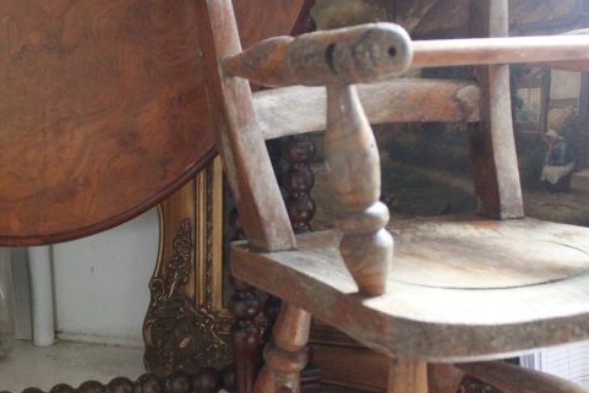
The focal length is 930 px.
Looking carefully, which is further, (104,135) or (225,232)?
(225,232)

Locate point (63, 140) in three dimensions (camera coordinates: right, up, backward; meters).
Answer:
(-0.34, 0.08, -1.37)

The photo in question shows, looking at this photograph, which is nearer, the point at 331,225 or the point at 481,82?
the point at 481,82

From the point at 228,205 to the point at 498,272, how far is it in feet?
2.78

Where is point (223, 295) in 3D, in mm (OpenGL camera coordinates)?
(-147, -205, -1916)

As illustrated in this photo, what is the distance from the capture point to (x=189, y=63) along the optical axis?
4.71 ft

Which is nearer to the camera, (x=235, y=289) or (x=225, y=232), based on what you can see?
(x=235, y=289)

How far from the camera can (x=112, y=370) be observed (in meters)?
2.03

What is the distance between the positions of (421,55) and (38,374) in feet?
4.51

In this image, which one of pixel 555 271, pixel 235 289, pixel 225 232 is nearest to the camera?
pixel 555 271

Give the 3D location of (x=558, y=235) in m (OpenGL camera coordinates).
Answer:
(0.36, -0.05, -1.32)

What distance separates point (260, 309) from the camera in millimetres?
1627

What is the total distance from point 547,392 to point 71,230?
2.38 ft

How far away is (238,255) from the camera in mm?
1241

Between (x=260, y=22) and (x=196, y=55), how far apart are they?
0.11m

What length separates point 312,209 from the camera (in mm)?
1551

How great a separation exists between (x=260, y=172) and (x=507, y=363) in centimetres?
51

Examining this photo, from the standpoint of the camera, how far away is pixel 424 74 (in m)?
1.84

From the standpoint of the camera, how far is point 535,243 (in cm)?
128

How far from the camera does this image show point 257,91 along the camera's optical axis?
1399mm

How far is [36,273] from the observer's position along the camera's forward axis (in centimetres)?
212

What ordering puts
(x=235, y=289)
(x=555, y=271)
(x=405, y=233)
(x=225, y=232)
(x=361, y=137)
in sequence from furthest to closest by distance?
(x=225, y=232)
(x=235, y=289)
(x=405, y=233)
(x=555, y=271)
(x=361, y=137)

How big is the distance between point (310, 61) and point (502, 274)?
1.22ft
